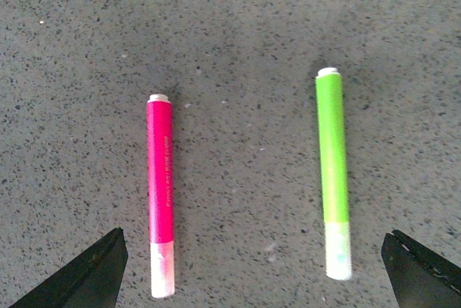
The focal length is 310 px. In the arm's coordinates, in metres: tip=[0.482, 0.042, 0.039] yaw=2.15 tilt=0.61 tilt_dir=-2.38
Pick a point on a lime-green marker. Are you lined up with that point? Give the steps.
Lime-green marker: at (328, 81)
Going straight down, the gripper lands at: (253, 215)
Offset right in the image ≈ 0.045 m
Offset up in the image ≈ 0.084 m
Image right, in the arm's axes = (cos(yaw), sin(yaw)) = (cos(2.15), sin(2.15)) = (-0.547, 0.837)
Image up, in the arm's axes = (-sin(yaw), cos(yaw)) = (-0.837, -0.547)
Move = offset right × image right + offset up × image up = 0.045 × (-0.547, 0.837) + 0.084 × (-0.837, -0.547) = (-0.095, -0.008) m
Goal = tip + move = (0.482, 0.042) + (-0.095, -0.008) = (0.387, 0.034) m
Distance to move = √((-0.095)² + (-0.008)²) = 0.095 m
Lined up (within 0.02 m)? 0.095 ≥ 0.02, so no
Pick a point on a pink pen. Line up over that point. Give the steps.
Pink pen: at (158, 105)
Going straight down, the gripper lands at: (253, 215)
Offset right in the image ≈ -0.062 m
Offset up in the image ≈ 0.070 m
Image right, in the arm's axes = (cos(yaw), sin(yaw)) = (cos(2.15), sin(2.15)) = (-0.547, 0.837)
Image up, in the arm's axes = (-sin(yaw), cos(yaw)) = (-0.837, -0.547)
Move = offset right × image right + offset up × image up = -0.062 × (-0.547, 0.837) + 0.070 × (-0.837, -0.547) = (-0.025, -0.090) m
Goal = tip + move = (0.482, 0.042) + (-0.025, -0.090) = (0.457, -0.048) m
Distance to move = √((-0.025)² + (-0.090)²) = 0.093 m
Lined up to begin with (within 0.02 m)? 0.093 ≥ 0.02, so no
